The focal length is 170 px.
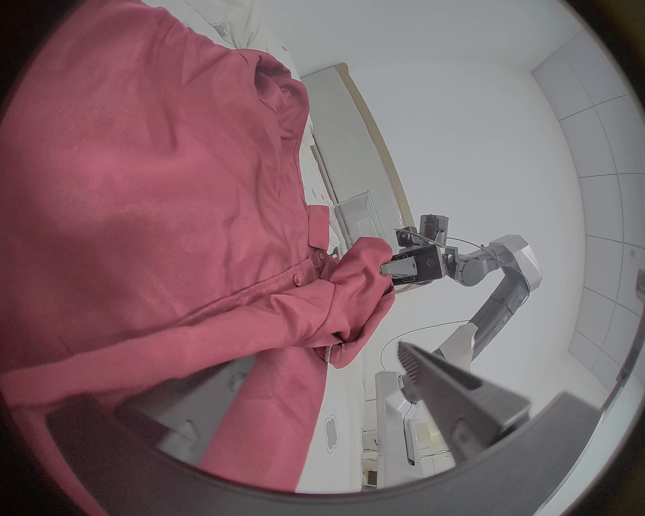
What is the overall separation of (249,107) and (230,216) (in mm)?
138

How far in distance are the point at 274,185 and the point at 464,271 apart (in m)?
0.358

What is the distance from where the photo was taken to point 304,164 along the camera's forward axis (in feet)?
1.645

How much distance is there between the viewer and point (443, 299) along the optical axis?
0.832 m

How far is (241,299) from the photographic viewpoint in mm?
93

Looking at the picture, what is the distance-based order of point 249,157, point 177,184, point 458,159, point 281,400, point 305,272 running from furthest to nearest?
point 458,159 → point 305,272 → point 249,157 → point 281,400 → point 177,184

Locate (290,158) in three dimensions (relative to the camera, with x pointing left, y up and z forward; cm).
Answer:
(5.8, 18.6, 29.3)

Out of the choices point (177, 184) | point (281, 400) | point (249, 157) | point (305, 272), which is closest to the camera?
point (177, 184)

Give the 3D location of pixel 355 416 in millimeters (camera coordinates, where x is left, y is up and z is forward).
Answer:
(-59, -276, 235)

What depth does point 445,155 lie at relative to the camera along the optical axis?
84.5 centimetres

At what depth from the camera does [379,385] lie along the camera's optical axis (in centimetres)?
36.1

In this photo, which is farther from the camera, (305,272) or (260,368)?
(305,272)

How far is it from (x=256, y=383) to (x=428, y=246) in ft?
0.847

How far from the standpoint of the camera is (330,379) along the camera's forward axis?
0.639ft

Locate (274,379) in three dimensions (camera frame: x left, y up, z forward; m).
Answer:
(0.030, -0.077, 0.094)

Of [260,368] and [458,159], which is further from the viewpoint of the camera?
[458,159]

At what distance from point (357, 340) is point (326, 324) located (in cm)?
5.9

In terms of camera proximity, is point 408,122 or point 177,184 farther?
point 408,122

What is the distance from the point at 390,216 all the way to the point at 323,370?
0.890m

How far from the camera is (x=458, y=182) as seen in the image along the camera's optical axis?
84.6 centimetres

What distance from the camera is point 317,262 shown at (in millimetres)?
276

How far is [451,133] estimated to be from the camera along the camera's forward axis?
0.815 m

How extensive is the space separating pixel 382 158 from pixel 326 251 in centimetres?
83.9
